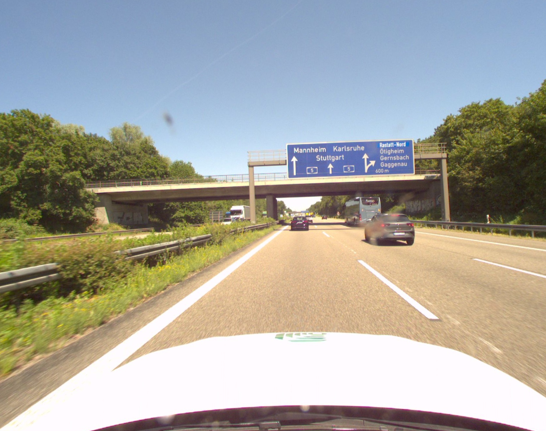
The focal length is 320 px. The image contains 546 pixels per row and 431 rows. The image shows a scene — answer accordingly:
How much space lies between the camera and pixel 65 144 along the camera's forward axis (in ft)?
138

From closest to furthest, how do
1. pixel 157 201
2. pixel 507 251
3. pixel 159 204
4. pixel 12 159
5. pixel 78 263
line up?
1. pixel 78 263
2. pixel 507 251
3. pixel 12 159
4. pixel 157 201
5. pixel 159 204

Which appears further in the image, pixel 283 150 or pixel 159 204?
pixel 159 204

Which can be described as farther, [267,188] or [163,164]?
[163,164]

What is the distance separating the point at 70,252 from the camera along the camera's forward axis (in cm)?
632

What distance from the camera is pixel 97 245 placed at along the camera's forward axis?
6813 millimetres

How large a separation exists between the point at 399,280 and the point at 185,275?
204 inches

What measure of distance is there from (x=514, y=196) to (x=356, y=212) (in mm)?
16303

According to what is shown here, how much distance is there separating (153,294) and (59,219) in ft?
148

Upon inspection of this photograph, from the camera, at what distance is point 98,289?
22.6 ft

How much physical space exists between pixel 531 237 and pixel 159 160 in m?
68.9

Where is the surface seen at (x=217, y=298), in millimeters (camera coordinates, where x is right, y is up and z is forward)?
(-1003, -1528, 6049)

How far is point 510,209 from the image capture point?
2553cm

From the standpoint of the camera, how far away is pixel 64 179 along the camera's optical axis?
40005 mm

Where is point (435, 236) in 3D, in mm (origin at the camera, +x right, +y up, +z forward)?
(10460, -1349, 19675)

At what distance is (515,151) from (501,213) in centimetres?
515

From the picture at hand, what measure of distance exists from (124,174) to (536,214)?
6363cm

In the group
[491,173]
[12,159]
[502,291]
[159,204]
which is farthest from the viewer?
[159,204]

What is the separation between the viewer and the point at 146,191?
49.3 meters

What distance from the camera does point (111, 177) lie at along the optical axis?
62.9m

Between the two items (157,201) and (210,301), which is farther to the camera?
(157,201)

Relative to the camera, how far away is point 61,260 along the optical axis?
19.4ft

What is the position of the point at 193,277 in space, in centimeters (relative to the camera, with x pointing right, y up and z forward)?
(-198, -153, 825)
